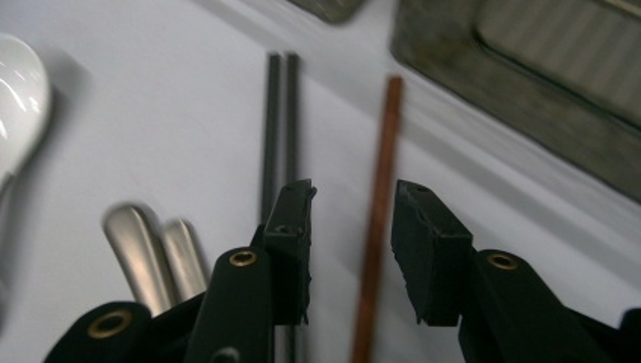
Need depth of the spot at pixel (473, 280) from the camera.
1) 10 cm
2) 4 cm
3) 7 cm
3

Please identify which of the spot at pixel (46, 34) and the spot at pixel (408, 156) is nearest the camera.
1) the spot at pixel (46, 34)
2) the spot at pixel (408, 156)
2

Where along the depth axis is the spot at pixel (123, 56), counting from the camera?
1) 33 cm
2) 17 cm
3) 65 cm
2

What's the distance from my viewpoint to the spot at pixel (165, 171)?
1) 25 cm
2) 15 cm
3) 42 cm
2

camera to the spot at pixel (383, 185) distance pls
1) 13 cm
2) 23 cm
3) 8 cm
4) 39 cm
1

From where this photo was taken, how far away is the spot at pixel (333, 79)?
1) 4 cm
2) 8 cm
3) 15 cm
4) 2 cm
3

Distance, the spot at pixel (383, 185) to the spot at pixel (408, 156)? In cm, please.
2 cm

